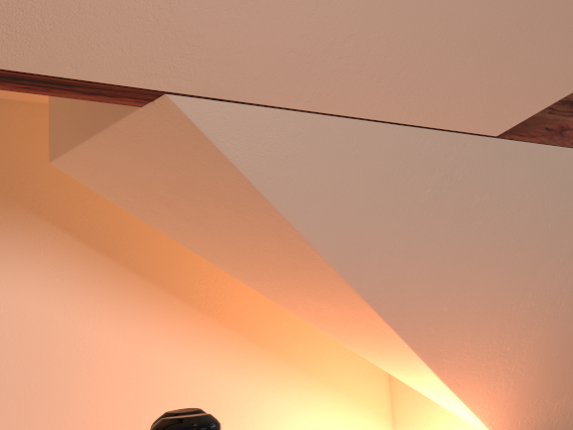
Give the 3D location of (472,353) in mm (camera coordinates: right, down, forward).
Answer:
(655, 486, 3085)

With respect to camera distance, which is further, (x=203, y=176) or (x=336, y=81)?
(x=203, y=176)

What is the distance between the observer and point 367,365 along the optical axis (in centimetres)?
387

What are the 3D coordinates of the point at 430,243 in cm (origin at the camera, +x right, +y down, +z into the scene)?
(44, 9, 270)

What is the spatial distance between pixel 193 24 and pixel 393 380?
2.41 m

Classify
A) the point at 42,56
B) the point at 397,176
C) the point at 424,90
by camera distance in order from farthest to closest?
1. the point at 397,176
2. the point at 424,90
3. the point at 42,56

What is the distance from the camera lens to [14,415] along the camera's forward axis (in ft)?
9.93

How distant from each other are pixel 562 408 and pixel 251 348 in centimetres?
130

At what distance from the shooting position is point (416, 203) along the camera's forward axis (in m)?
2.58

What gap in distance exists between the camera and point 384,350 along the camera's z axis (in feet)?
9.89

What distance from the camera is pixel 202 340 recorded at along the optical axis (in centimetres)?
345

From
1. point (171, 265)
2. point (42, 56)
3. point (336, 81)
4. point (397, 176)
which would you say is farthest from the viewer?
point (171, 265)

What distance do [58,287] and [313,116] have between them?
138 centimetres

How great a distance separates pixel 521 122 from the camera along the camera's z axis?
2.70 m

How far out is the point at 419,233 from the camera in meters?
2.65

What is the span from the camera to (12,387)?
3.04 meters

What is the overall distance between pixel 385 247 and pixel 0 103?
153 cm

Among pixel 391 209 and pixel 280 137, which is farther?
pixel 391 209

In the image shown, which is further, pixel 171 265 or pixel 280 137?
pixel 171 265

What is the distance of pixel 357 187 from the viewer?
2.44m

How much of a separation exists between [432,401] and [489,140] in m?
1.48

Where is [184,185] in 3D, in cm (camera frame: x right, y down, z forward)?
(-28, -8, 243)

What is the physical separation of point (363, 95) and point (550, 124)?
826 millimetres
